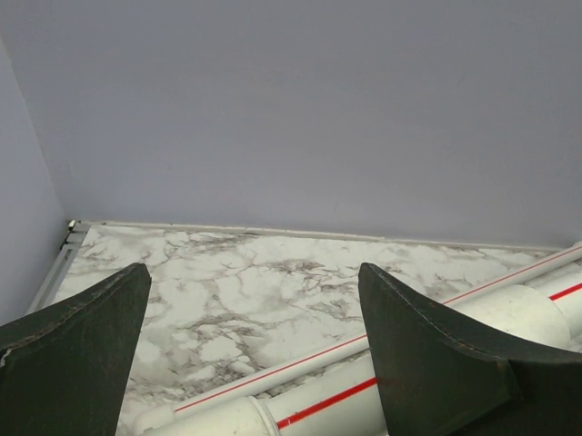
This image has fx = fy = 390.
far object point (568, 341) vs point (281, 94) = point (281, 94)
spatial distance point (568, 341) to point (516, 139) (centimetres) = 59.6
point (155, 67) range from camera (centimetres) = 56.2
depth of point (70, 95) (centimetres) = 58.3
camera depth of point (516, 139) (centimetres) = 66.0
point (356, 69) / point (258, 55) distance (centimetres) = 14.2
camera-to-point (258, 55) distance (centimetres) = 55.7
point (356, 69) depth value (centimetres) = 57.5
